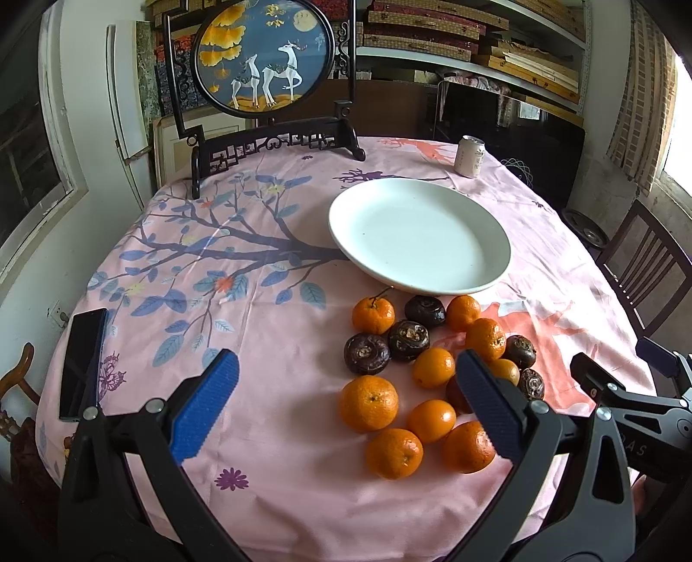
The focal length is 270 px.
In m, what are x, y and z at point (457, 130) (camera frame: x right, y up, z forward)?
(0.534, 0.692, 1.065)

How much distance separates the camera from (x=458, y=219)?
39.8 cm

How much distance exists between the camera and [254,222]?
39.1 centimetres

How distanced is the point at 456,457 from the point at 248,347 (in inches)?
8.25

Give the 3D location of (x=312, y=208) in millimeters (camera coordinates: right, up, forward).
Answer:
(-54, 105, 412)

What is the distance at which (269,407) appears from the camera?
0.202 meters

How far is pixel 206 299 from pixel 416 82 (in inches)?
51.97

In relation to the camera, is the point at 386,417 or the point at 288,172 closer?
the point at 386,417

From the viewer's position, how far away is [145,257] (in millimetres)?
338

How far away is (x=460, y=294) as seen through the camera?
254 mm

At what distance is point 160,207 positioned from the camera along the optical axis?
1.399 ft

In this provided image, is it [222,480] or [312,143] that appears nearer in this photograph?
[222,480]

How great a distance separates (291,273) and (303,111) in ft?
3.663

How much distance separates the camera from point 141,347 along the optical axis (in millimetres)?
227

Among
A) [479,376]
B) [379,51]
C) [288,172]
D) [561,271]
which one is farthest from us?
[379,51]

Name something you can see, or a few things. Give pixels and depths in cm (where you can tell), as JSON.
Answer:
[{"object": "pink floral tablecloth", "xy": [267, 496], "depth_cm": 14.4}, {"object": "black phone", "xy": [82, 364]}, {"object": "dark-framed round deer screen", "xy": [264, 55], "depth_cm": 38.8}, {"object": "empty round white ceramic plate", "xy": [498, 243], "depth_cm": 33.5}]

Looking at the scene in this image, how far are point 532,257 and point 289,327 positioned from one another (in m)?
0.370

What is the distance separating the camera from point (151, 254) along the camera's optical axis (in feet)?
1.121
